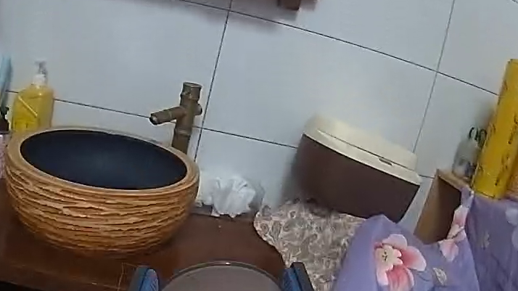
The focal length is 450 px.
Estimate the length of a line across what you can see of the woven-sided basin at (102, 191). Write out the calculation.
Physical size ~ 33.6 cm
Edge pixels: (5, 183), (193, 204)
Size in pixels = sqrt((193 - 5)**2 + (204 - 183)**2) = 189 px
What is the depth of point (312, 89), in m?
1.092
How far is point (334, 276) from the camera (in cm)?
81.7
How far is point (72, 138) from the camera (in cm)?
94.1
